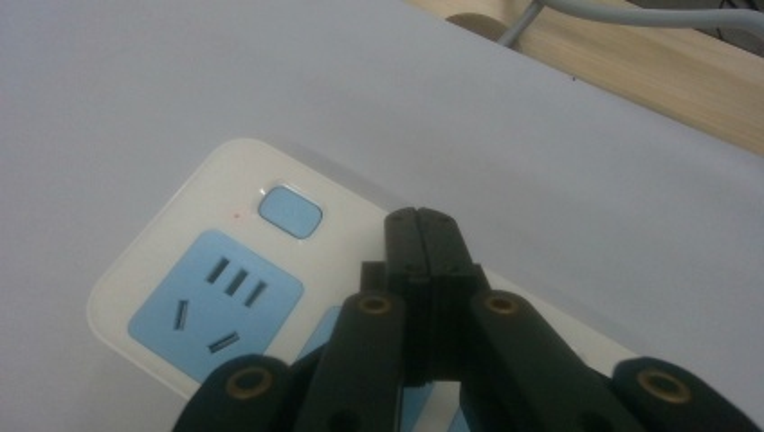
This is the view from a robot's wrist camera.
width of the blue switch at 287,211 in scene - 0.4 in
the blue switch at 287,211 maximum length - 0.7 in
